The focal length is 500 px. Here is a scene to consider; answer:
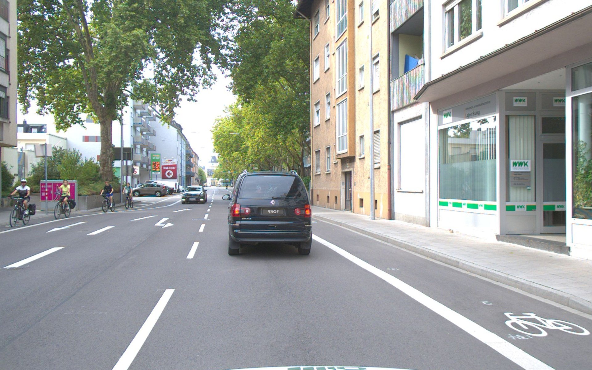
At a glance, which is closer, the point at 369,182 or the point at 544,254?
the point at 544,254

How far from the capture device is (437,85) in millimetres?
13037

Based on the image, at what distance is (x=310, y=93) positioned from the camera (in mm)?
33503

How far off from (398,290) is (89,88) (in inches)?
1671

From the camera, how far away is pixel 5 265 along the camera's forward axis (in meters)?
9.81

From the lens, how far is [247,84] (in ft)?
128

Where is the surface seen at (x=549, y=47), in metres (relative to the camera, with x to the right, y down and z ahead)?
(4.65, -2.40, 9.31)

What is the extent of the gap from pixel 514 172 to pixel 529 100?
5.43ft

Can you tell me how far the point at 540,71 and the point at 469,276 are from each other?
466cm

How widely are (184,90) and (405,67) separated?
3517 centimetres

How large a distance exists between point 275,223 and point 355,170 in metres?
14.6

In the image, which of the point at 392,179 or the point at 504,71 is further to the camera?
the point at 392,179

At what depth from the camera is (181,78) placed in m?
50.9

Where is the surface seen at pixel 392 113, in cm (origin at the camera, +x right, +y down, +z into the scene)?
(342, -243, 1868)

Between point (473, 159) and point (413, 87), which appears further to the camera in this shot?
point (413, 87)

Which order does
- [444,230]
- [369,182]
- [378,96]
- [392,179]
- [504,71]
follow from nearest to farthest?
1. [504,71]
2. [444,230]
3. [392,179]
4. [378,96]
5. [369,182]

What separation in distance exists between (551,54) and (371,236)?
684 centimetres

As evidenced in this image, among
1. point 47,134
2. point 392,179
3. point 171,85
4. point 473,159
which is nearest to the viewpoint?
point 473,159

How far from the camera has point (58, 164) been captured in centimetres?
4085

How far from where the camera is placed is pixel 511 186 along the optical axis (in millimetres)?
11224

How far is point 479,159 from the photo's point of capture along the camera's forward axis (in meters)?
12.8

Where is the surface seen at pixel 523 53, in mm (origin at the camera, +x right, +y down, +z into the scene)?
(4371, -2399, 9773)

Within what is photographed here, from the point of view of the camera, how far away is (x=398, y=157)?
719 inches
